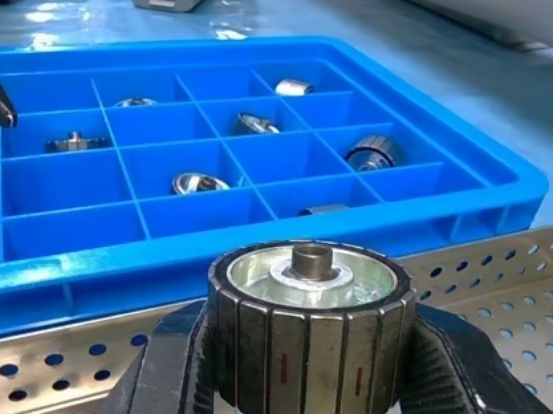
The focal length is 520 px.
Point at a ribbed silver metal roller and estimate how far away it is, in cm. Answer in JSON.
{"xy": [310, 317], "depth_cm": 7.6}
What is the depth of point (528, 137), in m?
0.415
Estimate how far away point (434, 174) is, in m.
0.274
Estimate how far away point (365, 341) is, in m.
0.078
